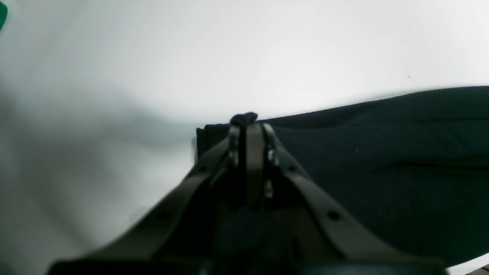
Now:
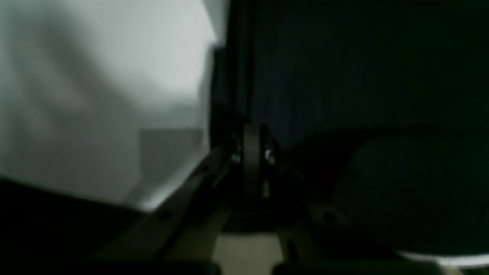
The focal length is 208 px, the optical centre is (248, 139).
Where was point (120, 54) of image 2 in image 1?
[134, 205]
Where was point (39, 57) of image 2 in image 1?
[80, 214]
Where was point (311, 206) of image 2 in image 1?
on the gripper
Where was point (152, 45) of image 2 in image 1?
[153, 198]
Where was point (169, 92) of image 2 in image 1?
hidden
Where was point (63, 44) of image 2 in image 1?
[97, 204]
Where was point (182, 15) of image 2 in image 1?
[169, 180]
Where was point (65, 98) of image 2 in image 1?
[97, 237]
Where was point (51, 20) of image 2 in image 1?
[89, 191]
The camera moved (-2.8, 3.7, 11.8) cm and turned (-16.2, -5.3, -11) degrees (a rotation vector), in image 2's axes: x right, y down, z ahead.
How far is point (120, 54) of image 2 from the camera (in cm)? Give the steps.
In image 1: (134, 205)
Lens distortion: small
Without the rotation = (134, 205) rotated by (16.2, 5.3, 11) degrees = (157, 124)
Shift in y = 124 − 54 = 70 px
Pixels from centre = 124 − 139 = -15 px
Depth = (focal length × move down − pixels from centre × move ahead) ÷ shift = (208 × 3.7 − (-15) × 11.8) ÷ 70 = (769.6 − (-177)) ÷ 70 = 946.6 ÷ 70 = 13.5 cm
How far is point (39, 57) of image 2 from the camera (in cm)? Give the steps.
In image 1: (80, 214)
Lens distortion: small
Without the rotation = (80, 214) rotated by (16.2, 5.3, 11) degrees = (110, 122)
Shift in x = 110 − 39 = 71 px
Pixels from centre = 110 − 248 = -138 px
Depth = (focal length × move right − pixels from centre × move ahead) ÷ shift = (208 × (-2.8) − (-138) × 11.8) ÷ 71 = (-582.4 − (-1628.4)) ÷ 71 = 1046 ÷ 71 = 14.7 cm
